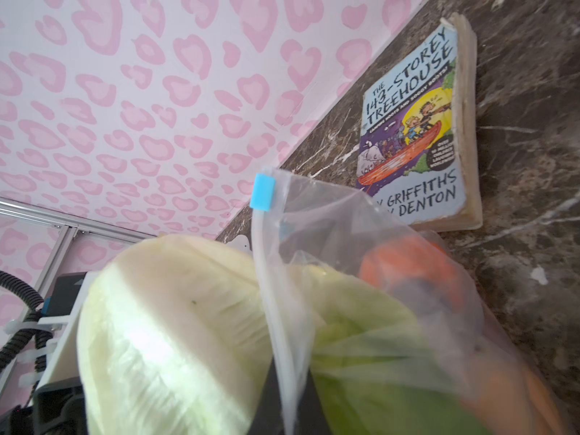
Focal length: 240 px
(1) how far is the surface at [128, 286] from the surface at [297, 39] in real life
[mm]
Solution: 426 mm
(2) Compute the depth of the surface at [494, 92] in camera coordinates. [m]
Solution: 0.227 m
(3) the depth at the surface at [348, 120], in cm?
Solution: 39.6 cm
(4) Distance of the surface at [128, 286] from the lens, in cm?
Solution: 9.3 cm
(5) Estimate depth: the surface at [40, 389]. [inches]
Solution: 4.8 in
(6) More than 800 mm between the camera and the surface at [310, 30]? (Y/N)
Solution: N
